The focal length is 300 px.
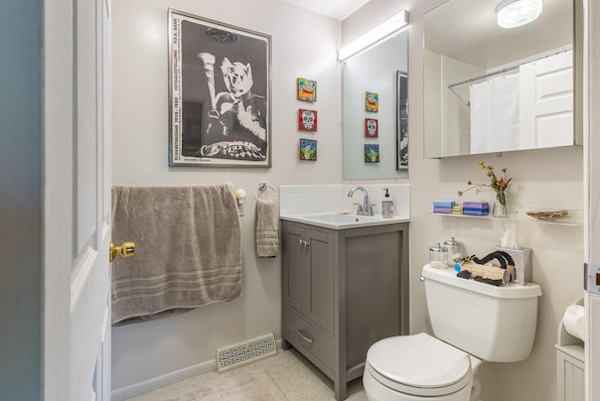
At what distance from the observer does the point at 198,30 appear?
1.76m

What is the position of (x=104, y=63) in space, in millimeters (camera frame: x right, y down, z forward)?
(-447, -312, 686)

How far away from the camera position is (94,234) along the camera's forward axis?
50cm

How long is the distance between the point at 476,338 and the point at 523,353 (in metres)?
0.20

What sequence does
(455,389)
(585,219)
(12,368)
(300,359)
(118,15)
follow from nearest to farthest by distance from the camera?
(12,368), (585,219), (455,389), (118,15), (300,359)

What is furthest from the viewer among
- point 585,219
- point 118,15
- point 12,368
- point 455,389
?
point 118,15

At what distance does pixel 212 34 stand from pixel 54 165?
6.18 feet

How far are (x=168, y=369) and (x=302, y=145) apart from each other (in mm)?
1619

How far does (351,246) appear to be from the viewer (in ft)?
5.36

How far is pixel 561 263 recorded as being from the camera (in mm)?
1211

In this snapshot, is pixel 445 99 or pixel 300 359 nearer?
pixel 445 99

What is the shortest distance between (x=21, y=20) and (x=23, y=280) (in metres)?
0.18

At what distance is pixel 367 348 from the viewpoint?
1.72 m

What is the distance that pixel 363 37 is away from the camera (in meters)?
2.08

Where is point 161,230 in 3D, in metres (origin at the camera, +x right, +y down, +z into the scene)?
(-0.75, 0.16, 1.63)

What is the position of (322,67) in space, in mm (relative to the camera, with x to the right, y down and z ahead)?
(170, -998, 2241)

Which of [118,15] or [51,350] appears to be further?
[118,15]

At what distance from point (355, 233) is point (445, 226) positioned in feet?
1.60

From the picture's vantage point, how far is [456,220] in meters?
1.58

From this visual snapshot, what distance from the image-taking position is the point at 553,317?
4.11ft

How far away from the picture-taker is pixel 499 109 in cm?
138

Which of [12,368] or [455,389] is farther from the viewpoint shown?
[455,389]

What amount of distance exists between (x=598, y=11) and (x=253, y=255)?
1838mm
